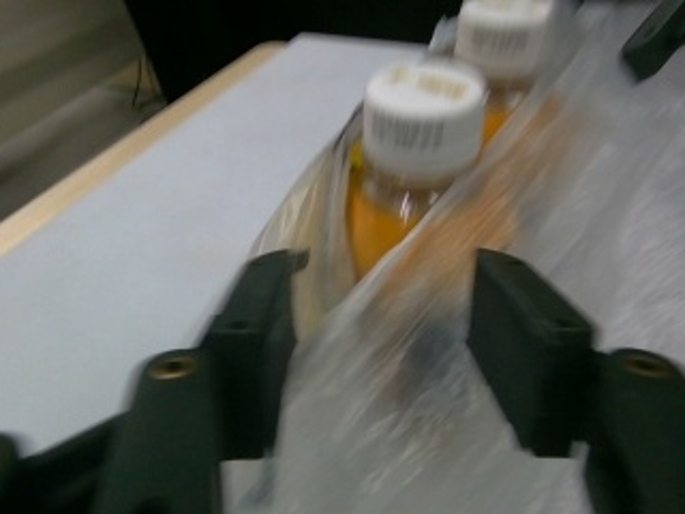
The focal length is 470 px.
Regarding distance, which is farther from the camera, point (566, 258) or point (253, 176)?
point (253, 176)

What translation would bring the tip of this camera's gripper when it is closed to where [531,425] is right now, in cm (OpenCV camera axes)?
(2.1, 1.9, -4.0)

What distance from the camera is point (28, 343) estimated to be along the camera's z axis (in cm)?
27.6

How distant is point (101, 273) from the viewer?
12.43 inches

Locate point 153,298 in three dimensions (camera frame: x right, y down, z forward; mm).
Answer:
(-122, 27, 297)

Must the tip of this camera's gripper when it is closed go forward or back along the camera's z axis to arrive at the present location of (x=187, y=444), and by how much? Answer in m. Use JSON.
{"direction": "back", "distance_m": 0.060}

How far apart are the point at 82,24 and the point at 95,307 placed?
1.685 m

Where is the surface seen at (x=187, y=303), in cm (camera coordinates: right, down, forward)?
(-9.8, 2.9, 29.3)

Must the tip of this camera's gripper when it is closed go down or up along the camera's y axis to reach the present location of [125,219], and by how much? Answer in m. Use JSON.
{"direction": "up", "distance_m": 0.036}

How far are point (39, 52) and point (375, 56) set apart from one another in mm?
1418

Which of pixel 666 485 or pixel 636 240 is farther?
pixel 636 240

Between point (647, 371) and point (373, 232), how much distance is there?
0.072 meters

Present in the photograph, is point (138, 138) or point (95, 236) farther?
point (138, 138)

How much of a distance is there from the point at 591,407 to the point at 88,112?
2302mm

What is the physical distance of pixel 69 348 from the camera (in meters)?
0.273

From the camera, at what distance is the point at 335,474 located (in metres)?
0.202

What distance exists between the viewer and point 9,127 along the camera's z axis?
142.2 centimetres

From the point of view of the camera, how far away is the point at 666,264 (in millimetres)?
287

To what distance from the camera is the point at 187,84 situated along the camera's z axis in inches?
58.85

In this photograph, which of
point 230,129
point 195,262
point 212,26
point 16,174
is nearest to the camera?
point 195,262

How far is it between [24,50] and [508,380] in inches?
70.81

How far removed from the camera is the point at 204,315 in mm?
285

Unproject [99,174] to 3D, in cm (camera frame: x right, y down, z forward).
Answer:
(-22.5, -7.6, 42.7)

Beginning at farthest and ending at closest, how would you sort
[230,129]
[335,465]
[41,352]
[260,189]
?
[230,129] → [260,189] → [41,352] → [335,465]

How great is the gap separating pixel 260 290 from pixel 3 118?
1718 millimetres

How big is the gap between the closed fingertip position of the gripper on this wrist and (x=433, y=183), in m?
0.030

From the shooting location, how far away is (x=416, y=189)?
120 mm
